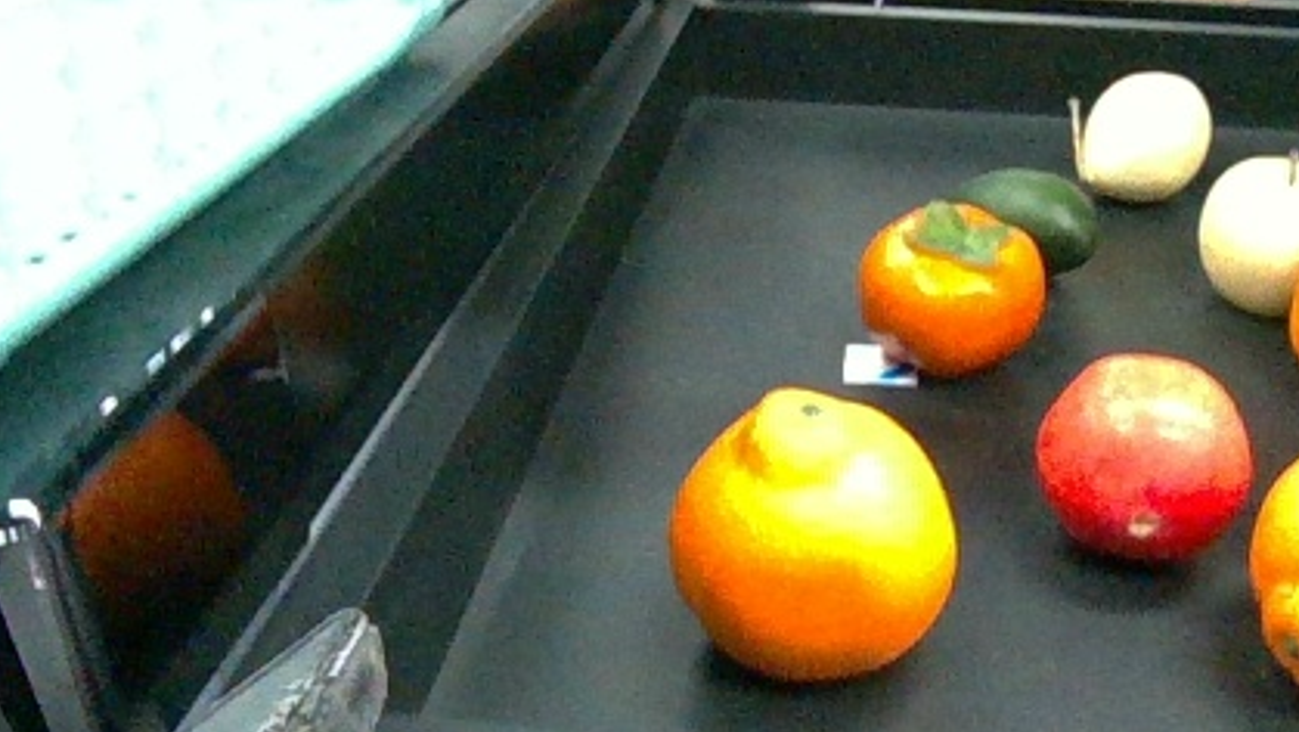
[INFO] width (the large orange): 9.3 centimetres
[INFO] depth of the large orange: 38.3 centimetres
